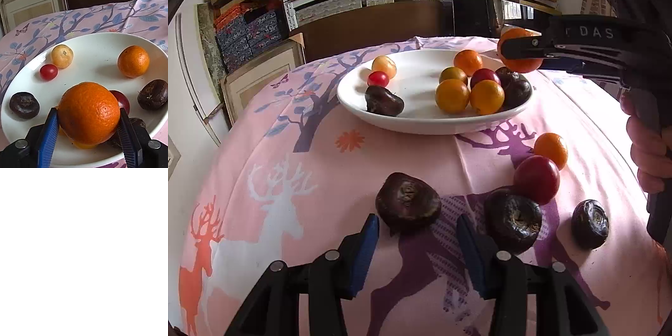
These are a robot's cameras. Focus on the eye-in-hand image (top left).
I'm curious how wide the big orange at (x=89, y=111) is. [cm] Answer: 4.2
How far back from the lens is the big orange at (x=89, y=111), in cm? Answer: 9.8
